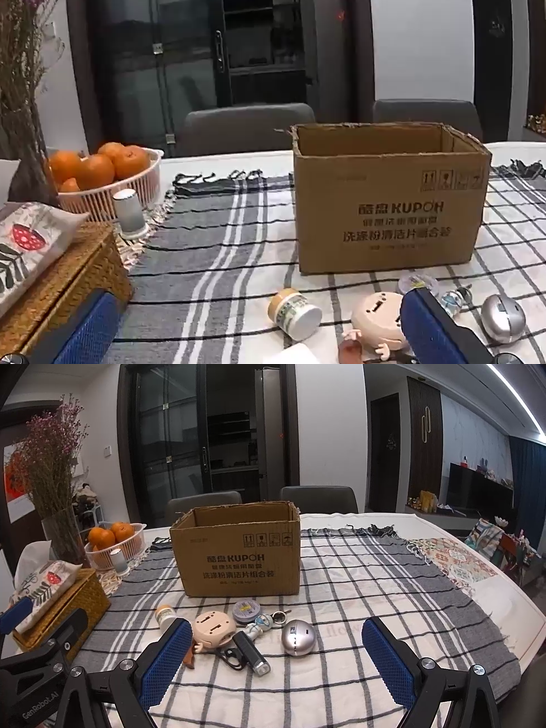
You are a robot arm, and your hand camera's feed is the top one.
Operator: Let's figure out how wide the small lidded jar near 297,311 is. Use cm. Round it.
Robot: ~4 cm
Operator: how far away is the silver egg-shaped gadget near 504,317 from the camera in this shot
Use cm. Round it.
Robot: ~26 cm
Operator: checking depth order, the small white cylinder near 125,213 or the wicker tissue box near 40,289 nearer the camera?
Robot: the wicker tissue box
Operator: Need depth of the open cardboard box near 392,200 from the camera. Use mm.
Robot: ~352 mm
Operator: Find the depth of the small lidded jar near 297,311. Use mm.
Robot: ~303 mm
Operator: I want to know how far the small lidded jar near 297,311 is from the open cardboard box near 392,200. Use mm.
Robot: ~157 mm
